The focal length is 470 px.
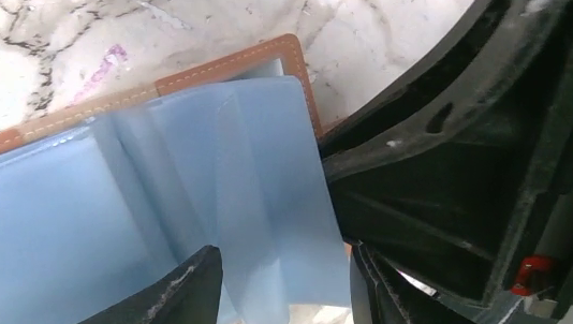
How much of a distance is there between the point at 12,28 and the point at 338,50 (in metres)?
0.119

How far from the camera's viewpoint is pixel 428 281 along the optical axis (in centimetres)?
14.5

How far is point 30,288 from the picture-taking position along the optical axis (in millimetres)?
135

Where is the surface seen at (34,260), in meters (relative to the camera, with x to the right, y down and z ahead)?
(-0.072, 0.028, 0.135)

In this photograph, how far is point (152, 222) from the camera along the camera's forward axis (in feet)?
0.524

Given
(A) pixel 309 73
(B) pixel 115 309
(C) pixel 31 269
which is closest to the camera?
(B) pixel 115 309

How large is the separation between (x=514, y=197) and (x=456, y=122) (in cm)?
2.4

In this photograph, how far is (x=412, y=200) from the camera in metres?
0.137

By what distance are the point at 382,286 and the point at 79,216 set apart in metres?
0.092

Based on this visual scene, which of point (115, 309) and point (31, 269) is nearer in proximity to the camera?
point (115, 309)

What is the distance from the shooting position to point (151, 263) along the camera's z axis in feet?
0.510

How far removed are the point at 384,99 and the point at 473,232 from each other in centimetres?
5.3

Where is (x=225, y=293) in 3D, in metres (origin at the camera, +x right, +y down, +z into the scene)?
(-0.022, 0.047, 0.166)

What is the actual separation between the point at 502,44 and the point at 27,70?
130mm

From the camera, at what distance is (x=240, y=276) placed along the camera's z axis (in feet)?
0.535

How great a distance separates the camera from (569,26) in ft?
0.273

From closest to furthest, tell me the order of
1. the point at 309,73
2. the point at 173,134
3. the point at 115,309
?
the point at 115,309, the point at 173,134, the point at 309,73

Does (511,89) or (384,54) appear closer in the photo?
(511,89)

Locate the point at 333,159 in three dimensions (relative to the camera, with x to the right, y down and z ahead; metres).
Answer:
(0.015, -0.001, 0.147)

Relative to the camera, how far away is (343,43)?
203 millimetres

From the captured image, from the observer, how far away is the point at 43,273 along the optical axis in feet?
0.449

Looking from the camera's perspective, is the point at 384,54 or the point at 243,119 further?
the point at 384,54

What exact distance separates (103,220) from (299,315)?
0.108 m
